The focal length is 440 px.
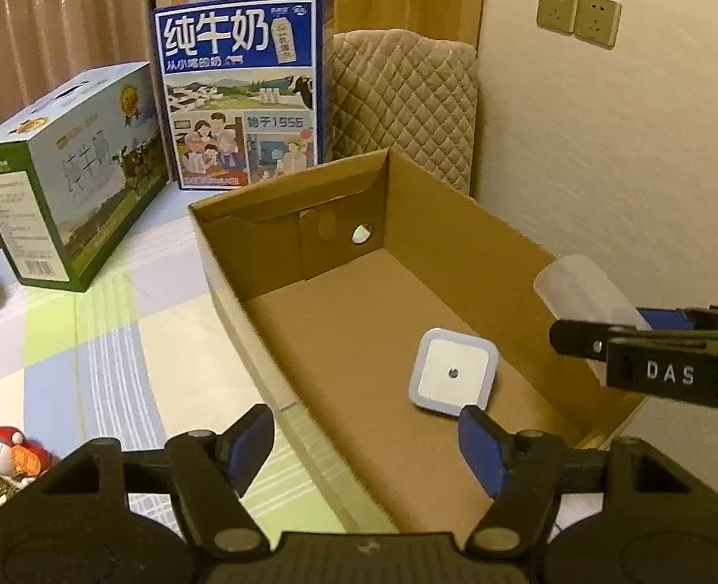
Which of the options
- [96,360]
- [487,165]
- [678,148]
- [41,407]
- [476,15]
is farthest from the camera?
[487,165]

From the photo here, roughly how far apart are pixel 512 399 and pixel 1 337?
1.839 feet

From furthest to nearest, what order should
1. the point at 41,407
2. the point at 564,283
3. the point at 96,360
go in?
the point at 96,360 → the point at 41,407 → the point at 564,283

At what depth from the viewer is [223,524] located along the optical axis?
0.205 feet

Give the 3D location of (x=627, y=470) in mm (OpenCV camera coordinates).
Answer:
(54, 36, 72)

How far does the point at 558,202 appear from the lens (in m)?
0.823

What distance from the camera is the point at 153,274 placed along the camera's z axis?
1.585 feet

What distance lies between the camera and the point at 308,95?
514 millimetres

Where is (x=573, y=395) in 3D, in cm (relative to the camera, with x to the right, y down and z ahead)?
(17.8, 8.6, 33.2)

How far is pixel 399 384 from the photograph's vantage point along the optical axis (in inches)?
14.97

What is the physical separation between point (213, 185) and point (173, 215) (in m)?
0.079

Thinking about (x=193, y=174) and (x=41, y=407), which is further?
(x=193, y=174)

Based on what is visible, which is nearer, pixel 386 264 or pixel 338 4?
pixel 386 264

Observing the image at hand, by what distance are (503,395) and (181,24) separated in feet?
1.842

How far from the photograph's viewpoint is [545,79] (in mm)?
726

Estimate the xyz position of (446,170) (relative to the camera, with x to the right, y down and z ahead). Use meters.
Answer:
(0.175, -0.244, 0.855)

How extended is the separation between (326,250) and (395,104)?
1.285ft

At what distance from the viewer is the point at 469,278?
0.407 metres

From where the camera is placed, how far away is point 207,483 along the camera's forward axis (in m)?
0.075

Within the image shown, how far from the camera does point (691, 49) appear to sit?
46.1cm

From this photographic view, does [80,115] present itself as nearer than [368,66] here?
Yes

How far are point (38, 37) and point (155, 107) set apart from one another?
0.867m

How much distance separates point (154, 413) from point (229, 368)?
8.2cm
